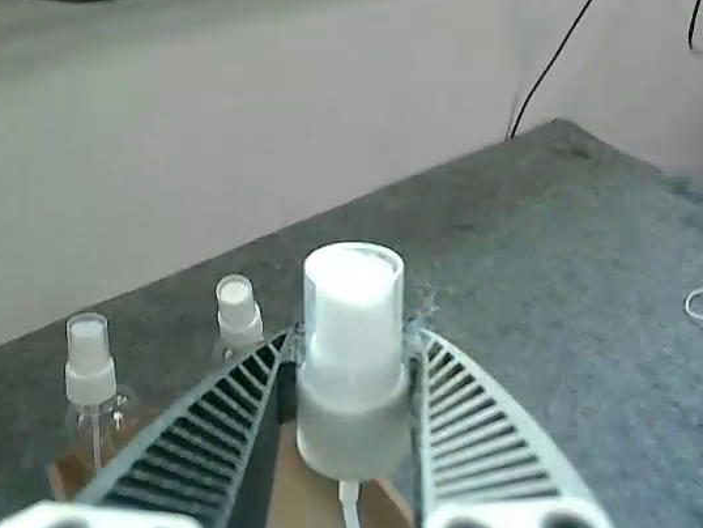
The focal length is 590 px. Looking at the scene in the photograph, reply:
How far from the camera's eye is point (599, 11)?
64.3 centimetres

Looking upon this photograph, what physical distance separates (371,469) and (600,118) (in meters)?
0.74

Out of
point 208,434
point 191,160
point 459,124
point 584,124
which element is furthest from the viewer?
point 584,124

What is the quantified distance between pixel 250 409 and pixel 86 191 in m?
0.37

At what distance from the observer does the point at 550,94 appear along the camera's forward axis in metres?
0.68

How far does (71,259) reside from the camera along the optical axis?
43.9 centimetres

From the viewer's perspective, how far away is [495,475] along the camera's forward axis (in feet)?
0.28

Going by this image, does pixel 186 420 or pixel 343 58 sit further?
pixel 343 58

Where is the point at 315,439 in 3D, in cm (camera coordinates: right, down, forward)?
(-0.7, 3.6, 12.2)

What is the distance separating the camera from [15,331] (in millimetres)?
443

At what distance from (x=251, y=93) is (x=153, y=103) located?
0.08m

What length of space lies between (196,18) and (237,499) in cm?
39.2

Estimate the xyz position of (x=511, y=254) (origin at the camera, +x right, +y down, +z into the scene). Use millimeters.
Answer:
(147, -9, 549)

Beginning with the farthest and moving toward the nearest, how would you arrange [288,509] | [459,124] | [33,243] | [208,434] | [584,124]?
[584,124], [459,124], [33,243], [288,509], [208,434]

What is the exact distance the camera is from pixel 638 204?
0.61 m

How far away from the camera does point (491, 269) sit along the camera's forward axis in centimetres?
53.1

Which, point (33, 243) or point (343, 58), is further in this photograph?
point (343, 58)

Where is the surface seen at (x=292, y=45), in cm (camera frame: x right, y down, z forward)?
(-4.7, -17.3, 46.4)

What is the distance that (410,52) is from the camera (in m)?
0.54

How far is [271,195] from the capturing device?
52.6 centimetres

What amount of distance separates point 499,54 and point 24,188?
18.17 inches

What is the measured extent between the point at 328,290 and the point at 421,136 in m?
0.52

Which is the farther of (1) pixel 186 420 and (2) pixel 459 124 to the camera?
(2) pixel 459 124
